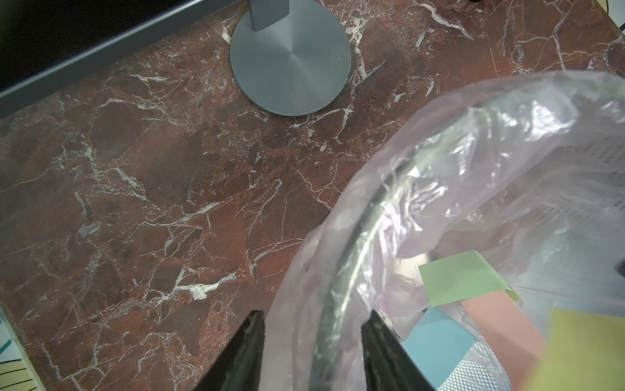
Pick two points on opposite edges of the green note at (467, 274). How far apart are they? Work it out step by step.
Physical size ~ 4.6 cm
Opposite edges: (467, 251), (469, 298)
Apparent size = sqrt((469 - 467)**2 + (298 - 251)**2) = 47 px
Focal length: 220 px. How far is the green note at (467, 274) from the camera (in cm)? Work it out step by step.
Depth = focal length * physical size / apparent size = 220 * 4.6 / 47 = 21.5 cm
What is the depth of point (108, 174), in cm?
32.9
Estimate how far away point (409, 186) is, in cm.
7.6
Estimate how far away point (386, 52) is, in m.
0.384
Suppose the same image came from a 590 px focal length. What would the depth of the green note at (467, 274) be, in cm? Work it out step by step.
Depth = focal length * physical size / apparent size = 590 * 4.6 / 47 = 57.7 cm
